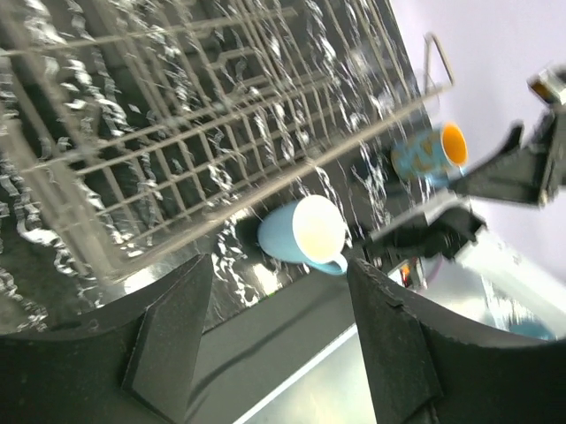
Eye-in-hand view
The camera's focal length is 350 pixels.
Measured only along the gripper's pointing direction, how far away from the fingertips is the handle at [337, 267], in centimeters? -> 17.1 cm or so.
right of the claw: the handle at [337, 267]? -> Yes
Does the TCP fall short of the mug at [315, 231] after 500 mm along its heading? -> No
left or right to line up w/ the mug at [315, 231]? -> Pretty sure it's right.
